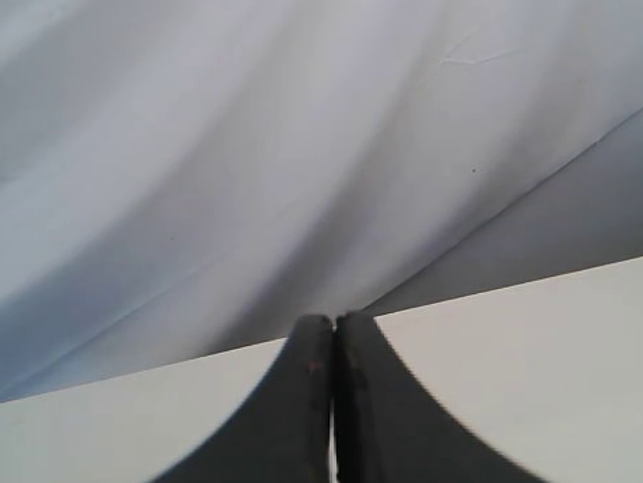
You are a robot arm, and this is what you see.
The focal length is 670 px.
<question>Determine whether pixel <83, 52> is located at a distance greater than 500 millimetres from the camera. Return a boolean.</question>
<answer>true</answer>
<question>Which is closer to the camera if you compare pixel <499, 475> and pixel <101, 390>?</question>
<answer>pixel <499, 475></answer>
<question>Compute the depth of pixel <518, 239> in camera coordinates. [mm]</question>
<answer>742 millimetres</answer>
